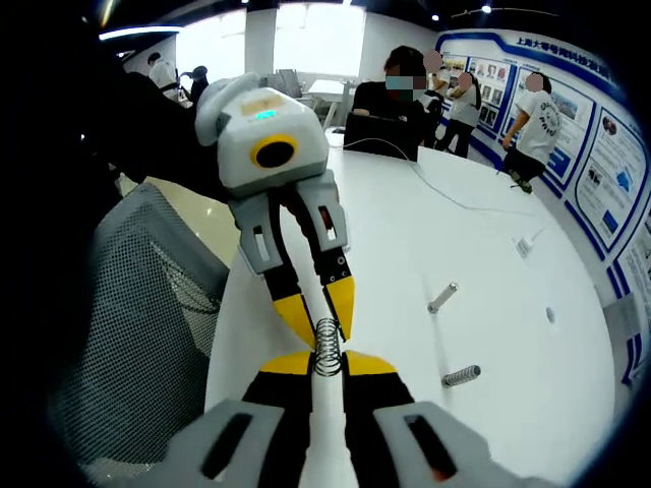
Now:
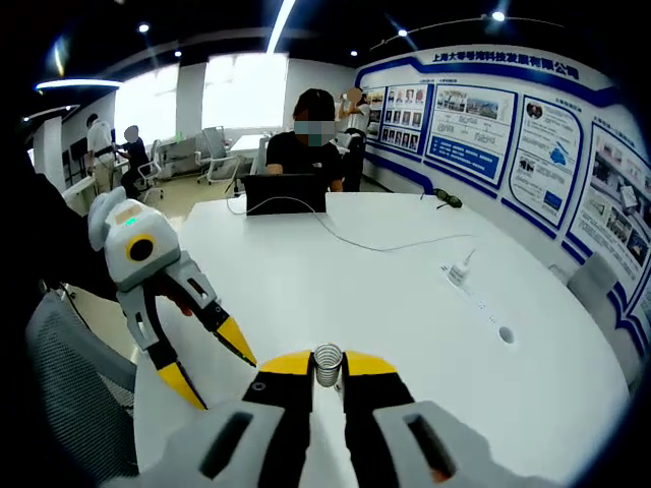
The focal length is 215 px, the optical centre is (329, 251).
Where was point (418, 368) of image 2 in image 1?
[488, 312]
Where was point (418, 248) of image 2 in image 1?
[494, 215]
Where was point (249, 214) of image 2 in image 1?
[346, 148]
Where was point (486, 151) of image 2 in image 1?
[560, 149]
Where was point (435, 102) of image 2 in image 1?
[517, 84]
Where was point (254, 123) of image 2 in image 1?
[329, 70]
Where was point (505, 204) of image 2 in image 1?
[567, 207]
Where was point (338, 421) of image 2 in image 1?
[427, 339]
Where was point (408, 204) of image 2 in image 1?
[487, 175]
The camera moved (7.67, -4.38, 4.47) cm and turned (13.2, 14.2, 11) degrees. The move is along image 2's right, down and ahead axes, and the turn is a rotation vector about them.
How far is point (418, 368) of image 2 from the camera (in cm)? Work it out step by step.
Match in image 1: (488, 312)
Lens distortion: too large to triangulate
Estimated depth ≈ 23.8 cm
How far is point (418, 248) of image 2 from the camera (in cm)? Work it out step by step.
Match in image 1: (494, 215)
Lens distortion: too large to triangulate
Estimated depth ≈ 50.0 cm
